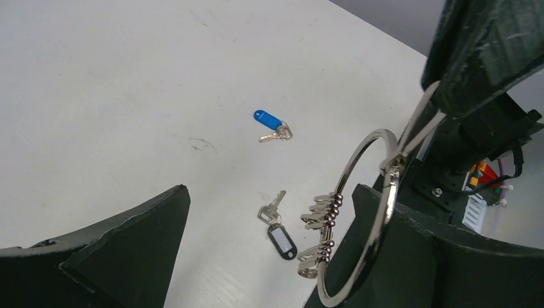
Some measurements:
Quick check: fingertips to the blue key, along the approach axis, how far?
24.5 centimetres
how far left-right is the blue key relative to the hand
1.9 centimetres left
